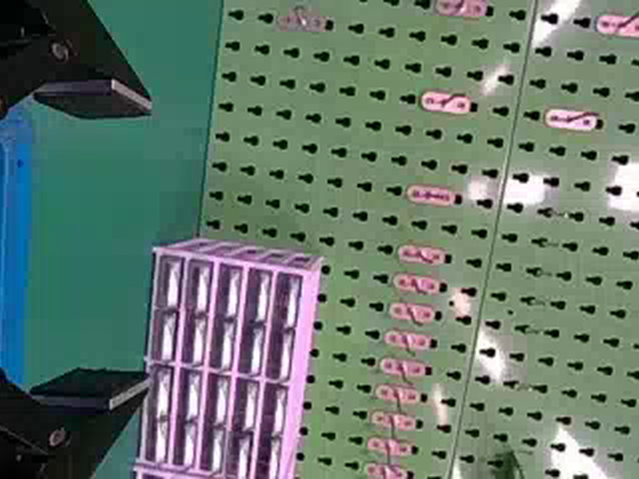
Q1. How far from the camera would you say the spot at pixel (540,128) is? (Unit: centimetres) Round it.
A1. The spot at pixel (540,128) appears at a camera distance of 66 cm.

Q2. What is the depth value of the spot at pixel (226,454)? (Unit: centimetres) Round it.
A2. The spot at pixel (226,454) appears at a camera distance of 62 cm.

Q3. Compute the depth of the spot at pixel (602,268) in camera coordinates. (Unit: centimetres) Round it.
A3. The camera's distance to the spot at pixel (602,268) comes out to 67 cm.

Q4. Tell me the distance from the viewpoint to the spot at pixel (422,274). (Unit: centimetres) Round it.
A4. By my estimate, the spot at pixel (422,274) is 71 cm from the camera.

